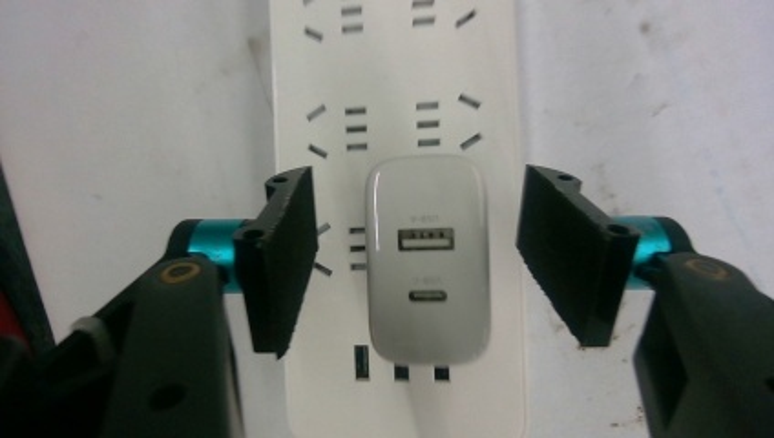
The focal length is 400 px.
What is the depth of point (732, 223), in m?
0.149
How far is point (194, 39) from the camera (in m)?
0.180
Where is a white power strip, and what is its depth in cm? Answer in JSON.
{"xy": [397, 70], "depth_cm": 13.8}
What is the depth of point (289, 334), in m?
0.090
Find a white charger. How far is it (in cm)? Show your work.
Position in the image: (426, 196)
Edge pixels: (424, 155), (431, 363)
Apparent size = sqrt((431 - 424)^2 + (363 - 155)^2) = 208 px
Physical size ≈ 6.7 cm
Distance = focal length * physical size / apparent size = 400 * 6.7 / 208 = 12.9 cm
